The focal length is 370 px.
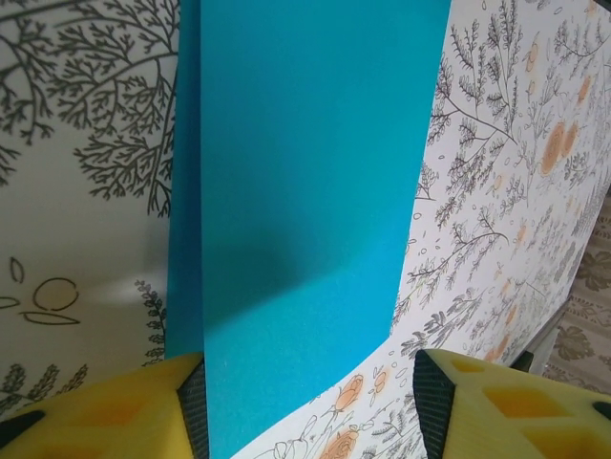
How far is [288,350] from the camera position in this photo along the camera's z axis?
12.6 centimetres

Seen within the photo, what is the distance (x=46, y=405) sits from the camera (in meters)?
0.066

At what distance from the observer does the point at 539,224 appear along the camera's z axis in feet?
1.049

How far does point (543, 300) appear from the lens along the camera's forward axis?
0.449m

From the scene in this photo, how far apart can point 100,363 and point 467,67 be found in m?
0.164

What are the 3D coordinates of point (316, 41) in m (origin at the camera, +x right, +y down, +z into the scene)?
(0.002, -0.049, 0.095)

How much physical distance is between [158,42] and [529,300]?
0.428 metres

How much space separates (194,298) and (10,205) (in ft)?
0.146

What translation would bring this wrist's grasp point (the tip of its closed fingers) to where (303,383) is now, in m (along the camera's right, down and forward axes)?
(-0.004, 0.023, 0.044)

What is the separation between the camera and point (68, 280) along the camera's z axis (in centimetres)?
7.3

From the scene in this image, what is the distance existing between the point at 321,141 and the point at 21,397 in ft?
0.300

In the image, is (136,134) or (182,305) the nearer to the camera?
(136,134)

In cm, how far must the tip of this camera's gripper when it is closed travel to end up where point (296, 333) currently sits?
3.3

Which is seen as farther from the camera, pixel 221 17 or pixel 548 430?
pixel 221 17

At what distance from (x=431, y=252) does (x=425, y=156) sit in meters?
0.055

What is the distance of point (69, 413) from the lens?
63mm

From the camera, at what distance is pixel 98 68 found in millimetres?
65

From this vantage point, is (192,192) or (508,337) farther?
(508,337)

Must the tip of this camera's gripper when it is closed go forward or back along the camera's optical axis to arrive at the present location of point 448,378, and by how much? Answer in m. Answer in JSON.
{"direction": "back", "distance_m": 0.021}

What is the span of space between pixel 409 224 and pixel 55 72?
0.429ft

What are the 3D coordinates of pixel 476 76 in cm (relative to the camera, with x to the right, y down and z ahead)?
(7.3, -6.7, 16.1)

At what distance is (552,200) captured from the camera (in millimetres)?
323

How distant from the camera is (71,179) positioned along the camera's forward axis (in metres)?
0.068

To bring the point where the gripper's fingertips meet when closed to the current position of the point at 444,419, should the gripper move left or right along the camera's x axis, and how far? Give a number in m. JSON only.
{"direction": "right", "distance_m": 0.026}

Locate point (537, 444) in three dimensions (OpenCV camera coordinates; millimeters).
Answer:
(35, 33, 56)

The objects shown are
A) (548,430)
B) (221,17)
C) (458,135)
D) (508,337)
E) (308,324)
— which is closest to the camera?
(548,430)

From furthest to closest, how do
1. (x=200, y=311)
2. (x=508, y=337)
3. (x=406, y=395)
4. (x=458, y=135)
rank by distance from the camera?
1. (x=508, y=337)
2. (x=406, y=395)
3. (x=458, y=135)
4. (x=200, y=311)
